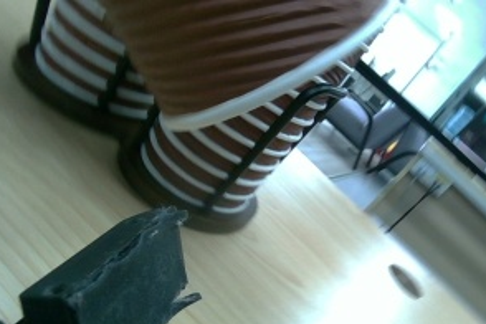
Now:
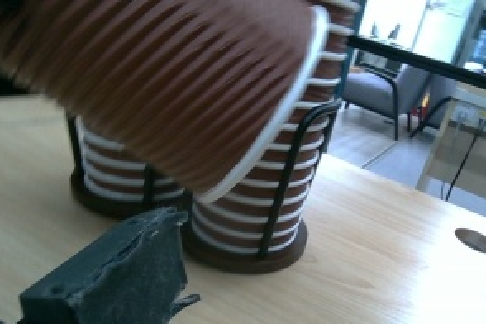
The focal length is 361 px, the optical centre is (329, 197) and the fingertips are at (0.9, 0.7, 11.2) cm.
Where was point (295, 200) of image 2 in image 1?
[262, 169]
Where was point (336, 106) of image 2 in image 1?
[339, 93]
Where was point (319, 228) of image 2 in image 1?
[268, 211]
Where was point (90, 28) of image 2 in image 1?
out of view
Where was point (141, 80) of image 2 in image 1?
out of view
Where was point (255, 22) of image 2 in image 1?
out of view
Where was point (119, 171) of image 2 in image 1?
[83, 60]
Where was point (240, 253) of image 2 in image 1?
[183, 200]
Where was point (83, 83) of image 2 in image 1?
out of view
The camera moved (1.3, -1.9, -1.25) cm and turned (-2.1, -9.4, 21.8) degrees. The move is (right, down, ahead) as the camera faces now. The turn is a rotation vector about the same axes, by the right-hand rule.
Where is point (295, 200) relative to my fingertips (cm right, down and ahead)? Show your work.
Same point in image 1: (262, 169)
Lens distortion: small
With the camera's turn undone = (262, 169) rotated by (2.1, 9.4, -21.8) degrees = (313, 172)
Parallax in y = 172 - 200 = -28 px
Pixels from centre = 172 - 197 = -25 px
Depth = (focal length * move down - pixels from centre * move ahead) / parallax = (361 * (-1.9) - (-25) * (-1.25)) / (-28) = (-685.9 - 31.25) / (-28) = -717.15 / (-28) = 25.6 cm
Right of the camera = (x - centre x) * depth / focal length = (295 - 329) * 25.6 / 361 = -2.4 cm
Down from the camera = (y - centre y) * depth / focal length = (200 - 197) * 25.6 / 361 = 0.2 cm
From the fingertips = (right, down, depth) - fingertips = (-2.4, 0.2, 25.6) - (0.9, 0.7, 11.2) = (-3.3, -0.5, 14.4) cm
Is that point where the fingertips would close? no
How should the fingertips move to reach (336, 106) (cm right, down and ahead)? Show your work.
Same point in image 1: (339, 93)
Lens distortion: small
With the camera's turn undone = (339, 93) rotated by (2.1, 9.4, -21.8) degrees = (355, 70)
Parallax in y = 70 - 106 = -36 px
Pixels from centre = 70 - 197 = -127 px
Depth = (focal length * move down - pixels from centre * move ahead) / parallax = (361 * (-1.9) - (-127) * (-1.25)) / (-36) = (-685.9 - 158.75) / (-36) = -844.65 / (-36) = 23.5 cm
Right of the camera = (x - centre x) * depth / focal length = (336 - 329) * 23.5 / 361 = 0.5 cm
Down from the camera = (y - centre y) * depth / focal length = (106 - 197) * 23.5 / 361 = -5.9 cm
From the fingertips = (right, down, depth) - fingertips = (0.5, -5.9, 23.5) - (0.9, 0.7, 11.2) = (-0.4, -6.6, 12.3) cm
Is that point where the fingertips would close? no
